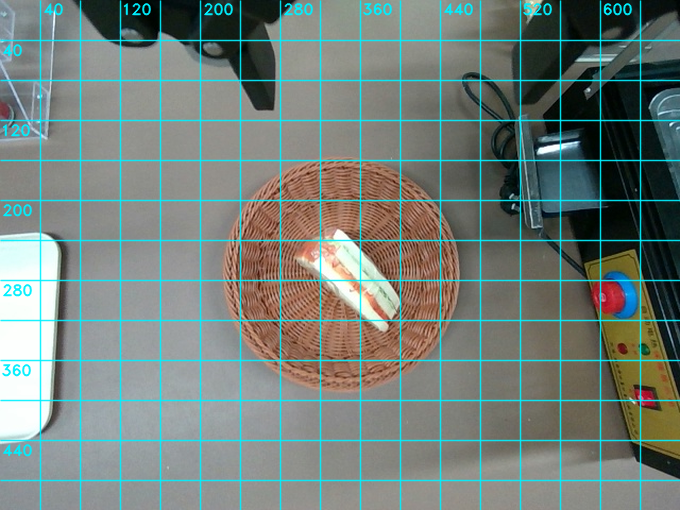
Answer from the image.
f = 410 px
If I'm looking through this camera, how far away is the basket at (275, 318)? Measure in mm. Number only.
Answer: 543
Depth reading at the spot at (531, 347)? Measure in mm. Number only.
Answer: 548
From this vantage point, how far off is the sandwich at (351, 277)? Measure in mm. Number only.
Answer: 468
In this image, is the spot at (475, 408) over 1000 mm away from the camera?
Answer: no
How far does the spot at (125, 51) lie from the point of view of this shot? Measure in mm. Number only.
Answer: 626
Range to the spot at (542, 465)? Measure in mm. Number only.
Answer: 518
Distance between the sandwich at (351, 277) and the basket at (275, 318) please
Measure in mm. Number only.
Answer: 135
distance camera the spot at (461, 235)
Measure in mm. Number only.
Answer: 578
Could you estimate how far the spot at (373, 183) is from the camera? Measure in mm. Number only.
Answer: 554
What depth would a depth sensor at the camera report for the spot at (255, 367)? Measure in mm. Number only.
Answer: 534
